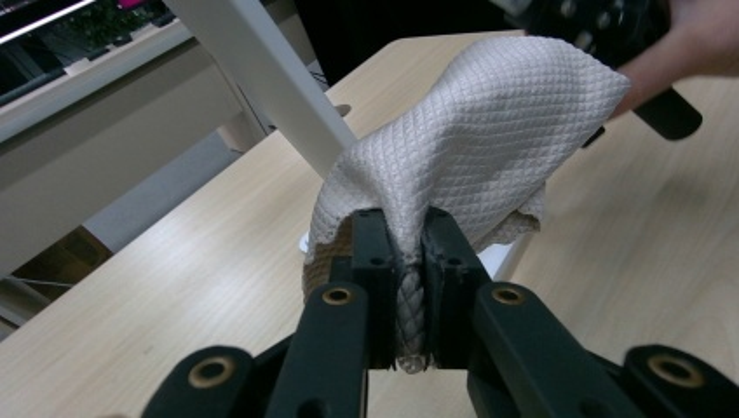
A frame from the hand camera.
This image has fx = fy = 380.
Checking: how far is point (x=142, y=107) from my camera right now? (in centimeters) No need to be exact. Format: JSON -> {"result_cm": 143}
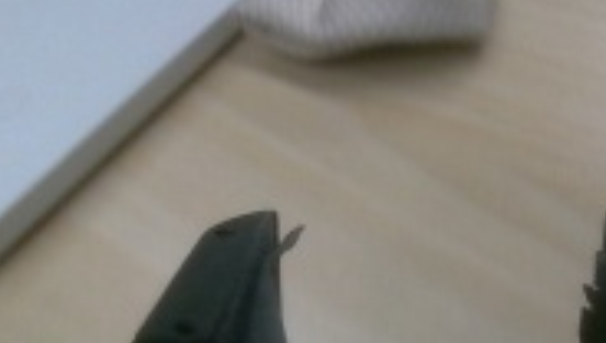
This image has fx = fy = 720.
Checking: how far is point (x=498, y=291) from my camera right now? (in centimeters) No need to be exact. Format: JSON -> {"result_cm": 14}
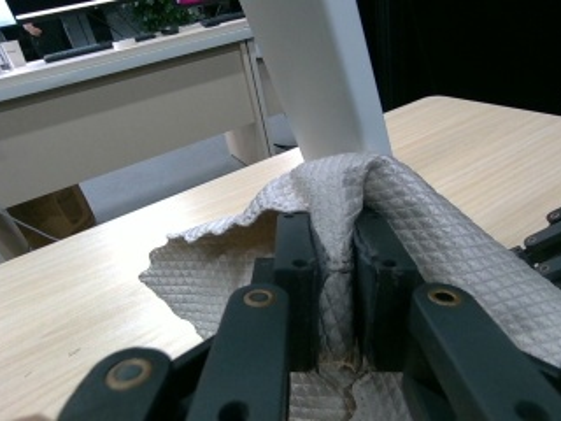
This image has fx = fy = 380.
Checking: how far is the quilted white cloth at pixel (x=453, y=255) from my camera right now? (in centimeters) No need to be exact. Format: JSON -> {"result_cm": 10}
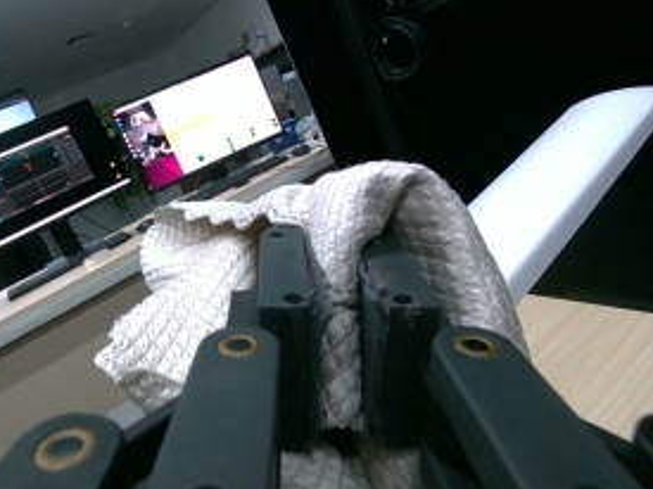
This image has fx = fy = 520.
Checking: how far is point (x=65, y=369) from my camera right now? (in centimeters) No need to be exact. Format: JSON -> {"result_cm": 147}
